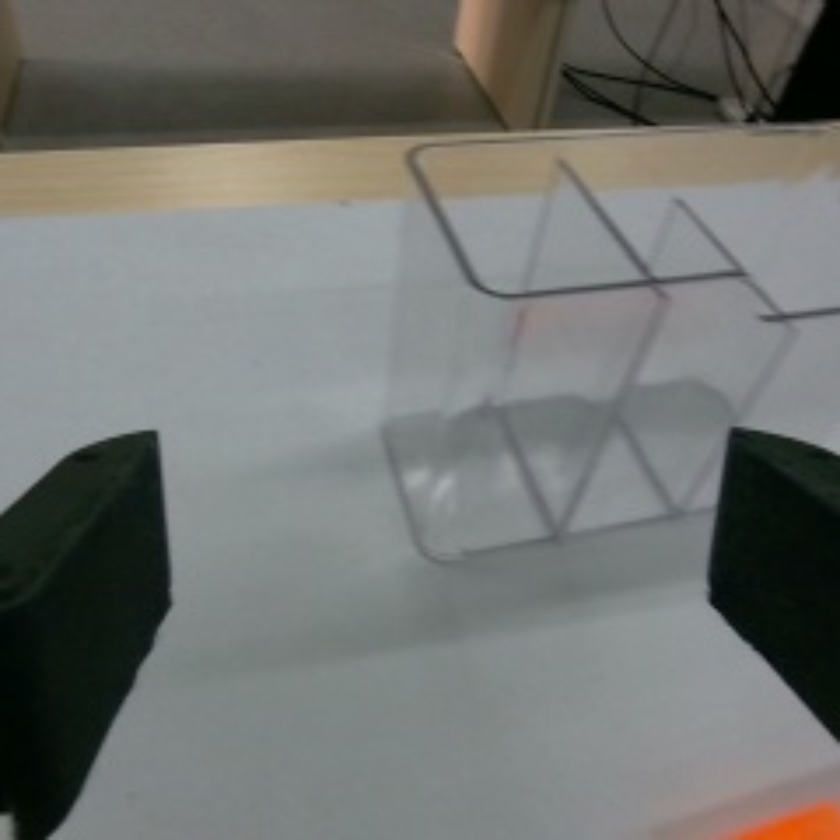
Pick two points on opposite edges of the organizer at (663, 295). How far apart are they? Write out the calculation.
True span ≈ 11.6 cm
Edge pixels: (648, 135), (670, 516)
Span in the image = √((670 − 648)² + (516 − 135)²) = 382 px
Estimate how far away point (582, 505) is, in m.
0.229
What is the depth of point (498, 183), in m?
0.212
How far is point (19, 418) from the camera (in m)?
0.255
